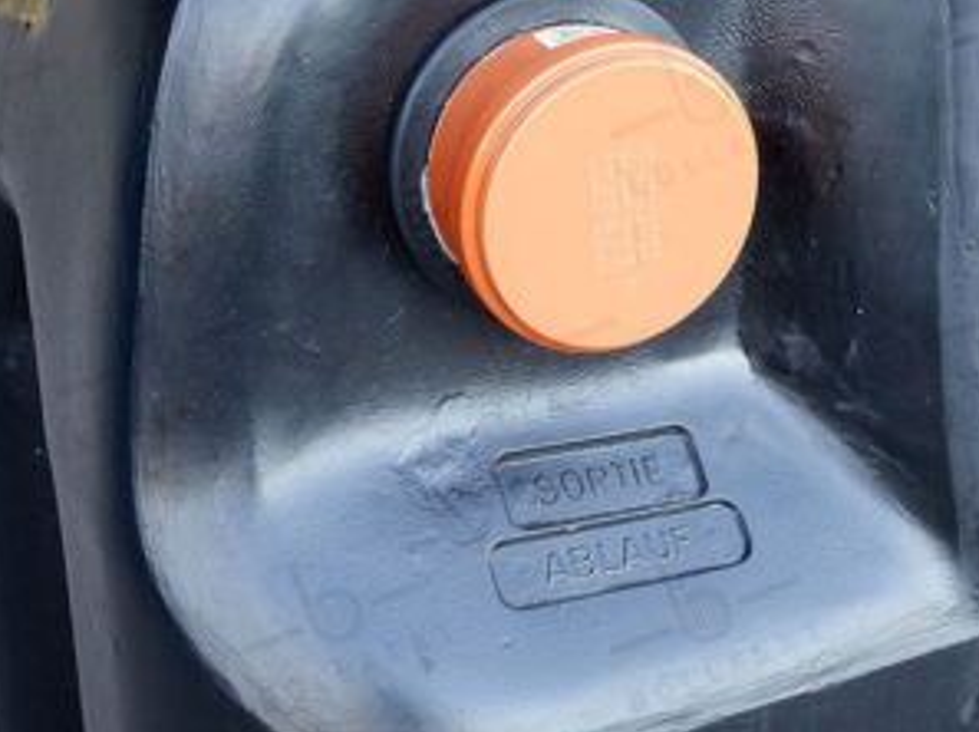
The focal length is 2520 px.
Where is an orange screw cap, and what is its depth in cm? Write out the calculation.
Position in the image: (591, 186)
Opposite edges: (436, 130), (746, 239)
Span in the image = √((746 - 436)² + (239 - 130)²) = 329 px
Physical span ≈ 12.5 cm
Depth = focal length · physical span / span in the image = 2520 · 12.5 / 329 = 95.7 cm
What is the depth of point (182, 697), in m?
0.994
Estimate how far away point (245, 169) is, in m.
0.961
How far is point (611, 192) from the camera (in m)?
0.962
